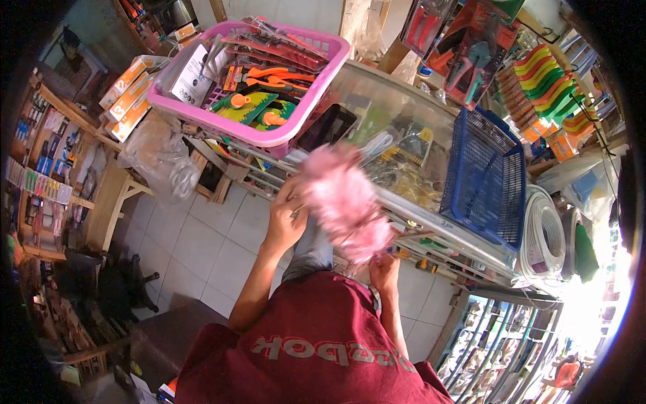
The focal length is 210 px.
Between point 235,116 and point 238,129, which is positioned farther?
point 235,116

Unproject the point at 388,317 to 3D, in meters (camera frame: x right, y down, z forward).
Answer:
(0.157, 0.264, 0.405)

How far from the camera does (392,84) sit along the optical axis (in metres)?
0.50

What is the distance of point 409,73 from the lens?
1.981ft

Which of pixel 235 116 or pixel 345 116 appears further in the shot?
pixel 345 116

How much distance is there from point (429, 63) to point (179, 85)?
0.62m

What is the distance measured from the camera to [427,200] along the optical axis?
0.58m

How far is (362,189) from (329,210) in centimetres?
5.9

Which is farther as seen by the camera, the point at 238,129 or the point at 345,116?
the point at 345,116

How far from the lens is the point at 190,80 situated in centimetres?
34.8

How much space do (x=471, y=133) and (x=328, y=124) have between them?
1.350ft

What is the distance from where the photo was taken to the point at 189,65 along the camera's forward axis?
32.4 cm

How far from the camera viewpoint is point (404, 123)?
617 mm

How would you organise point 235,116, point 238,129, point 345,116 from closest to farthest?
point 238,129 < point 235,116 < point 345,116

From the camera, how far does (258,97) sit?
37.4 centimetres

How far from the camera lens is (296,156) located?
0.44 metres

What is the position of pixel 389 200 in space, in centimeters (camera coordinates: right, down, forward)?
(14.2, -0.5, 41.1)

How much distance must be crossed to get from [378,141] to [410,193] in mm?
267

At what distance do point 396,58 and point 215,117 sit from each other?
545 mm

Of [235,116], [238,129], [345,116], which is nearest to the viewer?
[238,129]

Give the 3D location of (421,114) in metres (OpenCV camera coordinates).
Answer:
(0.440, -0.385, 0.762)

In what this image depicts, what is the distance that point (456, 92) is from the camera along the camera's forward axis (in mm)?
363

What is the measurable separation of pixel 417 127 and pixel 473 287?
1.25 meters
